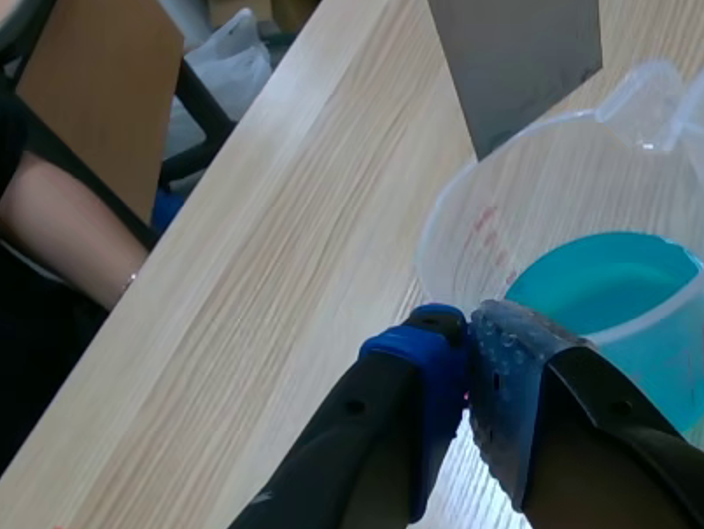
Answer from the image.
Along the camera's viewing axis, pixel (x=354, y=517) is 0.075 metres out.
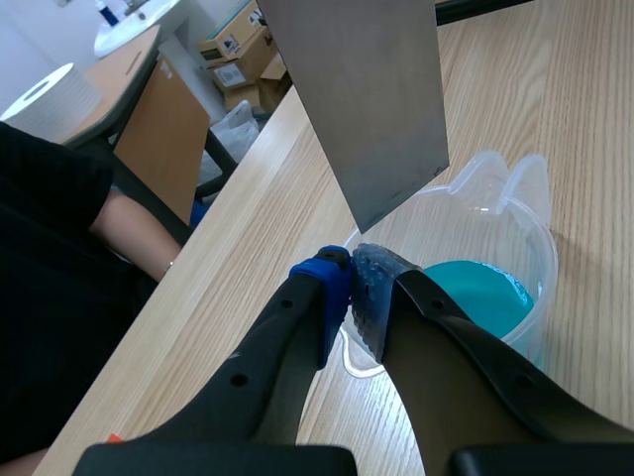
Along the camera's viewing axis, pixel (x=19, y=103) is 1.000 metres out.
